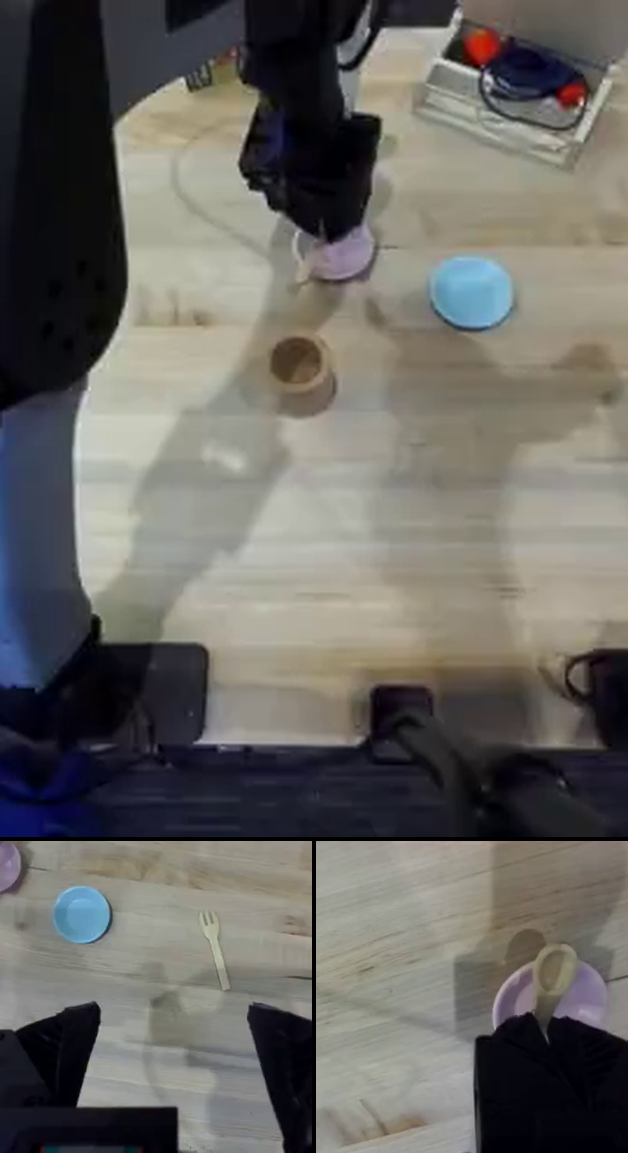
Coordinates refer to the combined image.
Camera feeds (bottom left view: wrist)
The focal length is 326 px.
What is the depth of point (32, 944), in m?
0.461
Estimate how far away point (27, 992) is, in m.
0.462
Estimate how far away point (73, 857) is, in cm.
46.0
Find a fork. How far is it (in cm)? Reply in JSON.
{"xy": [215, 945], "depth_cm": 45.7}
